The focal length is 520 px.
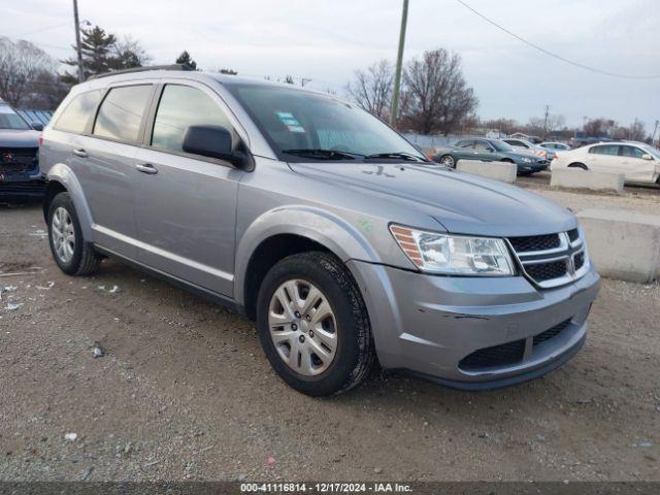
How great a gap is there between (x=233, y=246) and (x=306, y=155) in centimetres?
73

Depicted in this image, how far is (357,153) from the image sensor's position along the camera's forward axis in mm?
3580

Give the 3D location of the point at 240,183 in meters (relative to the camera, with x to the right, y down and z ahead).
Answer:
(-0.54, -0.39, 3.13)

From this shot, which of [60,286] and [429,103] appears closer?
[60,286]

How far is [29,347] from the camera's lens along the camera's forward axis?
137 inches

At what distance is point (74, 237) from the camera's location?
4652 millimetres

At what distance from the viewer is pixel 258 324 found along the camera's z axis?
312cm

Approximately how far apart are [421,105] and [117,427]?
5941 cm

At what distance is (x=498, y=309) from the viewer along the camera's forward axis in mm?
2406

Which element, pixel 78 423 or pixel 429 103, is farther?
pixel 429 103

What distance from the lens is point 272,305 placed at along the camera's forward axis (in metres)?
3.02

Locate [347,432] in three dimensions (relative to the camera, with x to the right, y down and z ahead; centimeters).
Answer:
(9, 96, 270)

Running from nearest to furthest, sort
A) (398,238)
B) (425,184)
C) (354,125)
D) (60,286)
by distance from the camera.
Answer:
(398,238)
(425,184)
(354,125)
(60,286)

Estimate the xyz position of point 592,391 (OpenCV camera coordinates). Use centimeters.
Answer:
(164, 90, 324)

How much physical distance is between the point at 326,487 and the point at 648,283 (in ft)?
15.6

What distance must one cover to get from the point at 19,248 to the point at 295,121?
4.23 m

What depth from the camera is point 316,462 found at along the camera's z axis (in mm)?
2459

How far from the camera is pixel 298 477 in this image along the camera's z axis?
235cm

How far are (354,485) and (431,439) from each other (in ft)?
1.83

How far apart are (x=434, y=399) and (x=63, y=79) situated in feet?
206

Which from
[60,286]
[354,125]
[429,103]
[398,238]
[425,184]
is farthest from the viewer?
[429,103]

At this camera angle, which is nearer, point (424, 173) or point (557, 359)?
point (557, 359)

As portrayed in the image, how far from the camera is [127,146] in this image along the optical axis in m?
3.98
